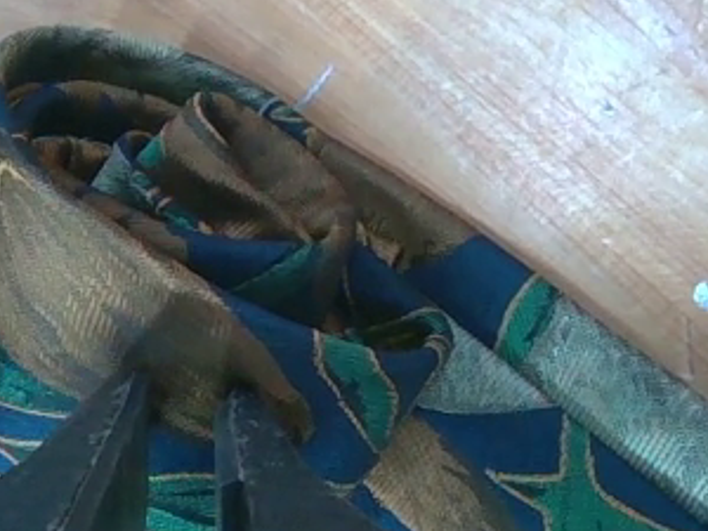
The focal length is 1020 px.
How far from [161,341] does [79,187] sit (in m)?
0.025

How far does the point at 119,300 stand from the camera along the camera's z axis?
13.3 centimetres

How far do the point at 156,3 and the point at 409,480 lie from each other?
0.096 meters

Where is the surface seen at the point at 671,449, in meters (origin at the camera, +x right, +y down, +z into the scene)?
(0.042, 0.025, 0.144)

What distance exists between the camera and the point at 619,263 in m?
0.150

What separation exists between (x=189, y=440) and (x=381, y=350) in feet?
0.101

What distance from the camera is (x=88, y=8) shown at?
19.2 centimetres

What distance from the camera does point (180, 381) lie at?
13.5 cm

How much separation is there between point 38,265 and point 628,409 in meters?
0.084

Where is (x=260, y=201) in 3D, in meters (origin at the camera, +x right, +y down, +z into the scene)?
(-0.014, -0.009, 0.148)

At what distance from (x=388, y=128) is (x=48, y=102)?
0.176ft

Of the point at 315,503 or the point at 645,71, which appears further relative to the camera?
the point at 645,71

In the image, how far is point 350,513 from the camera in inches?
3.72

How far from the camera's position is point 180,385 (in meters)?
0.135

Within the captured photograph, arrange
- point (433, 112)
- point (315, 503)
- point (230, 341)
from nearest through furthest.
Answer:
1. point (315, 503)
2. point (230, 341)
3. point (433, 112)

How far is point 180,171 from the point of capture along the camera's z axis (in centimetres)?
14.5

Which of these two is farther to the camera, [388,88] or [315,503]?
[388,88]

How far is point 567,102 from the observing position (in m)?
0.149

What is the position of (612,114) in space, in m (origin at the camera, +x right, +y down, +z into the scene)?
(0.035, -0.021, 0.147)

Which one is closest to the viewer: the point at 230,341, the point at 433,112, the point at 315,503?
the point at 315,503

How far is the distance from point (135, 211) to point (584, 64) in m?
0.066

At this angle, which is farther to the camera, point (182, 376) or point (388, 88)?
point (388, 88)

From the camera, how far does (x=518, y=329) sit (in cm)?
15.3
